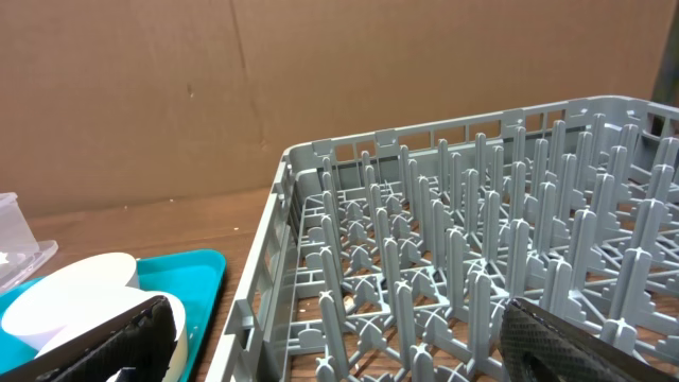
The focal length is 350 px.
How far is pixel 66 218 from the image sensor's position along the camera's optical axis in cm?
68.3

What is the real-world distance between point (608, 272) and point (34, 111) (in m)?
0.87

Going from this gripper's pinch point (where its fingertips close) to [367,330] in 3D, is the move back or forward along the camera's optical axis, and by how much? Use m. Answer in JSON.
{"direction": "forward", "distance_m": 0.198}

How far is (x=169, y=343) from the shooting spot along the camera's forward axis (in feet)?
0.30

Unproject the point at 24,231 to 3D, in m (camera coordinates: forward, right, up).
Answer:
(0.531, -0.486, -0.066)

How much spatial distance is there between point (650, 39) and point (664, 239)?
1.203 ft

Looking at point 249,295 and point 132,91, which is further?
point 132,91

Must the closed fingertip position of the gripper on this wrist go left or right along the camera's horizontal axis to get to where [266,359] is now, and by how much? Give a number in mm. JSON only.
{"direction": "left", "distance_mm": 51}

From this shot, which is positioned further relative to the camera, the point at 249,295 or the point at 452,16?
the point at 452,16

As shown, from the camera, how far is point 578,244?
276 mm

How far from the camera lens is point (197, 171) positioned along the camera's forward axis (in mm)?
646

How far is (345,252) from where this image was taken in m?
0.44

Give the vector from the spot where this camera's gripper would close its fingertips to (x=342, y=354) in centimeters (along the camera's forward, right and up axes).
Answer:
(16.9, 0.5, -9.2)

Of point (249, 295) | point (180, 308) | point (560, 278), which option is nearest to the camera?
point (249, 295)

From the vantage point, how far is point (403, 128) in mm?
521

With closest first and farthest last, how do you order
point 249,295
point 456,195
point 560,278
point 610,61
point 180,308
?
1. point 249,295
2. point 560,278
3. point 180,308
4. point 456,195
5. point 610,61

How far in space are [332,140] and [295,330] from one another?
291 mm

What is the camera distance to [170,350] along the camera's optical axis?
93 mm

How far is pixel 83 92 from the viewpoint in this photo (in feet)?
1.92

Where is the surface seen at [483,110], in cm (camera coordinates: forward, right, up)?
(58.1, 24.9, 13.3)

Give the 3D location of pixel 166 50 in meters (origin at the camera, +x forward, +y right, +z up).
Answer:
(0.551, -0.275, 0.225)

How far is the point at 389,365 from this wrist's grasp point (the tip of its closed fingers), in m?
0.22

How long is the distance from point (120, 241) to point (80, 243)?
0.266 ft

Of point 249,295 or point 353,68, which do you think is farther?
point 353,68

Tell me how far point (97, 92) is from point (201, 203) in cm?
25.5

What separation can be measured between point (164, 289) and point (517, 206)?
430 millimetres

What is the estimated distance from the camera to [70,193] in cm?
67.6
